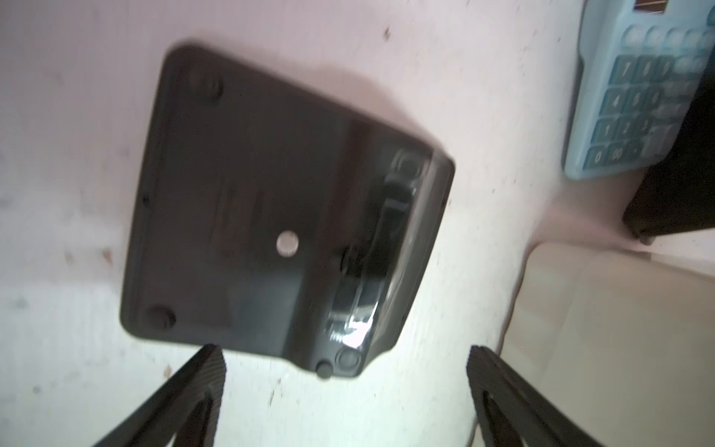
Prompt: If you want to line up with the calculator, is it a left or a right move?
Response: It's right for the calculator.

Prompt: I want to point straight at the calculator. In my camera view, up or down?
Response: In the picture, up.

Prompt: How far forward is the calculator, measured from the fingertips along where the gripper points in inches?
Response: Approx. 4.8in.

